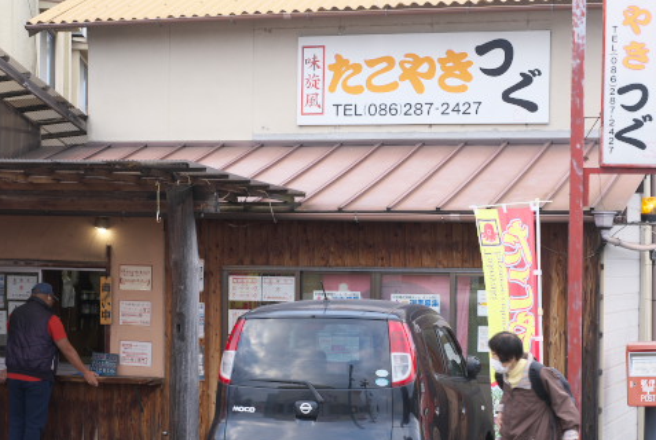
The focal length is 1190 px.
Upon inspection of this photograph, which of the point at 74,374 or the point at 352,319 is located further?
the point at 74,374

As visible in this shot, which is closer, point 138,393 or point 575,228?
point 575,228

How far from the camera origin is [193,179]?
32.7ft

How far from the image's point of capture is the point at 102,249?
13083 millimetres

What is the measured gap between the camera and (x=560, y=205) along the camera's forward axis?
11.4 meters

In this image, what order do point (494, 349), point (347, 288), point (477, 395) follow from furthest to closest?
1. point (347, 288)
2. point (477, 395)
3. point (494, 349)

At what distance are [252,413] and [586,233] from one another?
437 centimetres

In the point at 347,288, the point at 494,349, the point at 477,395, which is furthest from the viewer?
the point at 347,288

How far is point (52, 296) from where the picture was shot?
12736 mm

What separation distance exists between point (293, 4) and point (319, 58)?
0.76 meters

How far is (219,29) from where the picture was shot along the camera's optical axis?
15.0 meters

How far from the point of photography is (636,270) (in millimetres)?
14133

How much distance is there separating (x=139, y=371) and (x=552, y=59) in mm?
5861

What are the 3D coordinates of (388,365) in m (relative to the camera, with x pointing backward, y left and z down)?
(-8.63, -0.44, 1.05)

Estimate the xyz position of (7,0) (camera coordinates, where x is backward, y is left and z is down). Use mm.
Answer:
(-17148, 4583, -3136)

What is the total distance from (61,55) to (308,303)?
12353mm

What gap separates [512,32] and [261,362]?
6624mm

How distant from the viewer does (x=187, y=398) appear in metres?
10.2

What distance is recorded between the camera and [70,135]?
15482 millimetres

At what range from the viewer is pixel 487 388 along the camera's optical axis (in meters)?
12.0

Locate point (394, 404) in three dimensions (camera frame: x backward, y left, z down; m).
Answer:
(-8.55, -0.48, 1.33)

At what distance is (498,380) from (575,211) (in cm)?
228
